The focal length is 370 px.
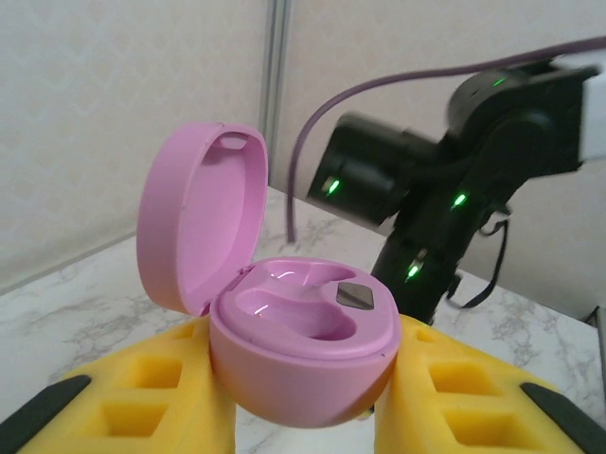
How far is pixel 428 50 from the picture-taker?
2.101ft

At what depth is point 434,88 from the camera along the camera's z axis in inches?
25.99

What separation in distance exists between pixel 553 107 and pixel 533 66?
1.73 inches

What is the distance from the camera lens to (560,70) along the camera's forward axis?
214 millimetres

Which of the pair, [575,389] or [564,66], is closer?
[564,66]

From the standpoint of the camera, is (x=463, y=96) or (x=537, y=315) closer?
(x=463, y=96)

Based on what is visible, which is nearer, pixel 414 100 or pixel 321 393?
pixel 321 393

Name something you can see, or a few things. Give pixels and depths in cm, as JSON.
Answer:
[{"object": "pink charging case", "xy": [301, 345], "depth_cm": 6.3}]

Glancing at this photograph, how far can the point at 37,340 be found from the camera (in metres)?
0.434

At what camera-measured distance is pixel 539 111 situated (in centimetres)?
20.7

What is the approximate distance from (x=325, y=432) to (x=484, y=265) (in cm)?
50.0

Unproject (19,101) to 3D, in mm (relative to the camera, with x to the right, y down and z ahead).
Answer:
(-333, -149, 436)

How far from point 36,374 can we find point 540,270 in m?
0.785

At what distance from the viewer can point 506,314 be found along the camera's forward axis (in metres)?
0.589

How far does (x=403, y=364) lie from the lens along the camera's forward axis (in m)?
0.068

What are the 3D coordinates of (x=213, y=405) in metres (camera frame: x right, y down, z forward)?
(-0.016, 0.033, 0.068)

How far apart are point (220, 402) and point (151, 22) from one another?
0.606 meters

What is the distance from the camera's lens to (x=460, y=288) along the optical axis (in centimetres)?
63.5
